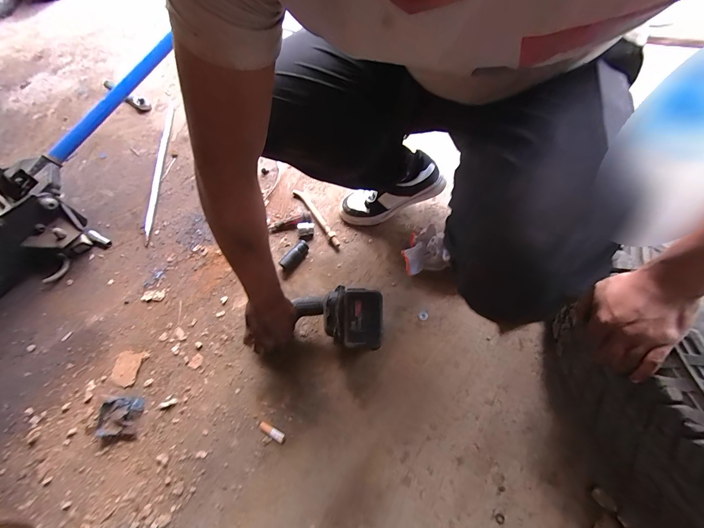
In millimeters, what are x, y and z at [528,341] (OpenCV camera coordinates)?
(355, 155, 595)

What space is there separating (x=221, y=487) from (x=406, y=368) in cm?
38.6

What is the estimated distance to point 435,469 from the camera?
508 mm

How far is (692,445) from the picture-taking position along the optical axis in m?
0.33

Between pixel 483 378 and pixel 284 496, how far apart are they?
412 millimetres

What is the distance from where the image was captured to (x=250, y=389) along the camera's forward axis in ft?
1.93

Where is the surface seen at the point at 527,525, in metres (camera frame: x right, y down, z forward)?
(0.272, 0.407, 0.460)

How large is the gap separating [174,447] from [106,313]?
354mm

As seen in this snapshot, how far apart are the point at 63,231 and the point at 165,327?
13.45 inches

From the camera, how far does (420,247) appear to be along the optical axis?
68.3 cm

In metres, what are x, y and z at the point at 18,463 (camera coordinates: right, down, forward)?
(-0.604, 0.361, 0.536)

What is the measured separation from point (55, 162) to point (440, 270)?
3.160 ft

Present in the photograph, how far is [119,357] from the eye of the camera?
62.2 centimetres

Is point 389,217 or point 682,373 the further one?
point 389,217

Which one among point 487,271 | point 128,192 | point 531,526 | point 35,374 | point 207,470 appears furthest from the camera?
point 128,192

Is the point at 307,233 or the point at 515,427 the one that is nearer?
the point at 515,427

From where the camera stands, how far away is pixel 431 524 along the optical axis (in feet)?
1.55

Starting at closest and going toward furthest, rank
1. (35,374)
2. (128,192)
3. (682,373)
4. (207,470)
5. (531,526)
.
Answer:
(682,373) → (531,526) → (207,470) → (35,374) → (128,192)

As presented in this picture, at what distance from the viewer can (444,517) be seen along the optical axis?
1.560 feet

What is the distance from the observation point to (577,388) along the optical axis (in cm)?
50.1

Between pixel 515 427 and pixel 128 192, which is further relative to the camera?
pixel 128 192

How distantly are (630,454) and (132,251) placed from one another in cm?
105.4

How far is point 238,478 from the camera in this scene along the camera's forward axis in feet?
1.69
